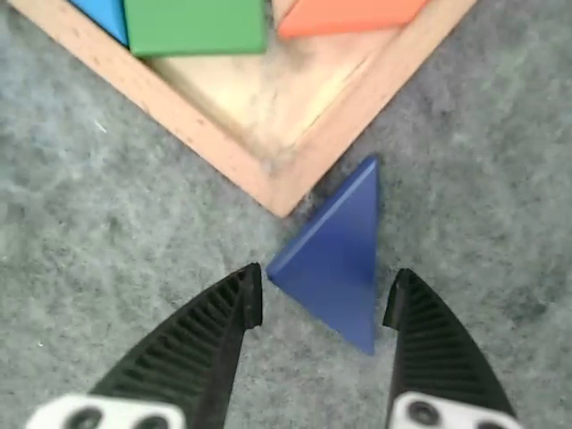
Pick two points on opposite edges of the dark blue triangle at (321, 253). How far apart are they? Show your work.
Real size: about 2.8 cm
Edge pixels: (279, 253), (376, 255)
Size in the image = sqrt((376 - 279)^2 + (255 - 253)^2) = 97 px
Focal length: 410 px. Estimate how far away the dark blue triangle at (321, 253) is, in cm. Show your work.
Depth = focal length * real size / size in the image = 410 * 2.8 / 97 = 11.8 cm
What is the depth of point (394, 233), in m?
0.13
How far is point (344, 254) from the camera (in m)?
0.12
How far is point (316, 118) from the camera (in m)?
0.12
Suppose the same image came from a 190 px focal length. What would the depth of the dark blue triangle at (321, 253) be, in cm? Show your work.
Depth = focal length * real size / size in the image = 190 * 2.8 / 97 = 5.5 cm
